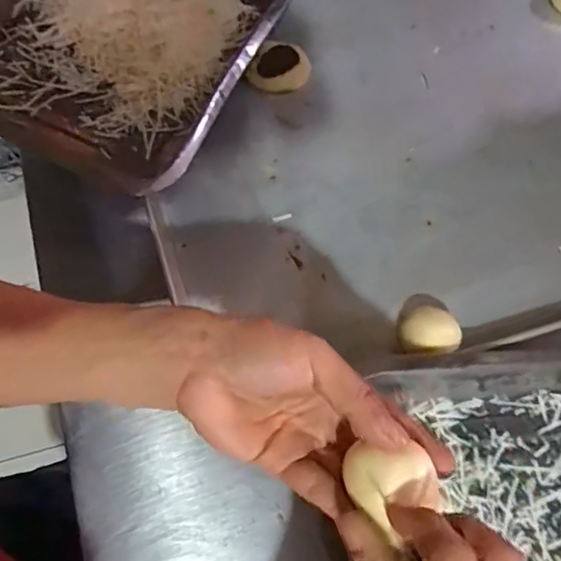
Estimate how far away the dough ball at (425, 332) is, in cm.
43.9
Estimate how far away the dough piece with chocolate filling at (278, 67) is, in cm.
53.2
